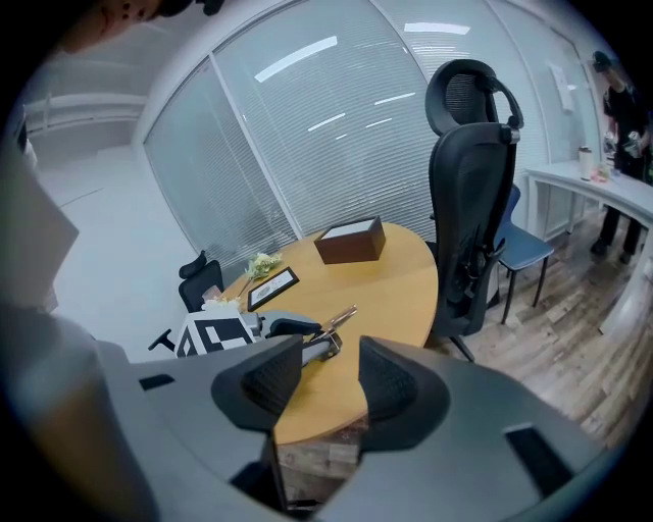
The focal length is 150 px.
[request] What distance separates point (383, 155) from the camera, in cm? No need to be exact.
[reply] 74cm
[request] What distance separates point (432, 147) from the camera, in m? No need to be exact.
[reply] 0.66m
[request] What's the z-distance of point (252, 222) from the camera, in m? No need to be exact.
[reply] 1.05m
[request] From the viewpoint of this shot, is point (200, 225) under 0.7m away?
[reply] no
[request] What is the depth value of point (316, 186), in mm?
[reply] 872mm
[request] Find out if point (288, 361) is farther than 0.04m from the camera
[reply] yes
